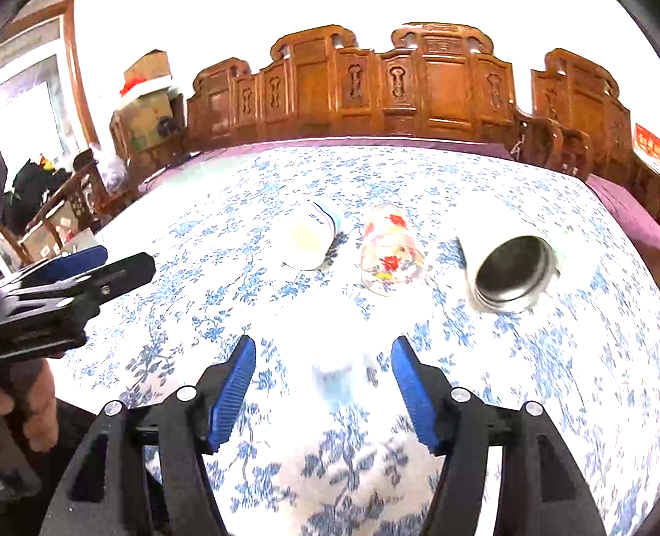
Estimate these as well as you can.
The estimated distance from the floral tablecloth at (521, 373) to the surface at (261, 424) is 0.22 metres.
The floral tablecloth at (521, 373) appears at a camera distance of 0.18 metres.
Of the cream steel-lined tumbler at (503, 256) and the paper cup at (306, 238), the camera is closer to the cream steel-lined tumbler.
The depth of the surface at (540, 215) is 0.36 metres.
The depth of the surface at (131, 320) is 0.29 metres.
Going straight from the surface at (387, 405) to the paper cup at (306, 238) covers 0.19 metres.
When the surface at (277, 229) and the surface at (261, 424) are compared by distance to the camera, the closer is the surface at (261, 424).
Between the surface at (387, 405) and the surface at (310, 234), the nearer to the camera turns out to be the surface at (387, 405).
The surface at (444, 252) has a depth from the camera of 0.31 metres.
